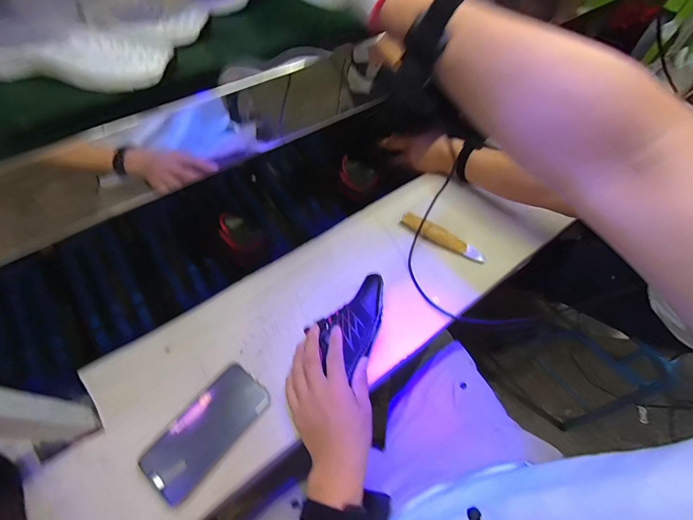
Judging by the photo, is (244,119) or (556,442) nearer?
(244,119)

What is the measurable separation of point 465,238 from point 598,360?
0.587m

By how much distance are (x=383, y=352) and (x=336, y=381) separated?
0.139m

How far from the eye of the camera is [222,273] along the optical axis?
64.0 cm

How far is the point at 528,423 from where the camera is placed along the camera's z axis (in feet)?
3.722

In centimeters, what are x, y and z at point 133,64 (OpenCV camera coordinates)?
(-21.5, -19.7, 32.8)

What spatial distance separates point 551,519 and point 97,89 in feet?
1.788

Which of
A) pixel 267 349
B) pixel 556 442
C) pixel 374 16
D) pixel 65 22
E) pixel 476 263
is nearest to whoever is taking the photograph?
pixel 374 16

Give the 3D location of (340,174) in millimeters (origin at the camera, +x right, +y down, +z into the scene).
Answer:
(-12, -178, 674)

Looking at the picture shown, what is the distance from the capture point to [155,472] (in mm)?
393

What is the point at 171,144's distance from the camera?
0.760 metres

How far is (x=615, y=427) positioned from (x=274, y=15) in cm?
147.6

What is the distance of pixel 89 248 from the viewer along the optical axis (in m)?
0.635

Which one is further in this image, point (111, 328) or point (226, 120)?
point (226, 120)

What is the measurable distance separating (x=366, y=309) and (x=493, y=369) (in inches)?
38.83

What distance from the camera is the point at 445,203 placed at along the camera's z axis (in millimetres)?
630

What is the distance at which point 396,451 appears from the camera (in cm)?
57.0

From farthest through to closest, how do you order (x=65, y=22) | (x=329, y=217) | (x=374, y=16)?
(x=329, y=217)
(x=65, y=22)
(x=374, y=16)

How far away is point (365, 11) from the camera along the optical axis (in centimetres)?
30.3

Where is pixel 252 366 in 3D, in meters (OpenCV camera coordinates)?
(-0.136, 0.153, 0.469)

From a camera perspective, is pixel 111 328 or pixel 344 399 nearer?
pixel 344 399

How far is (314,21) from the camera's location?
0.397m

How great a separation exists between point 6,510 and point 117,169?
503mm
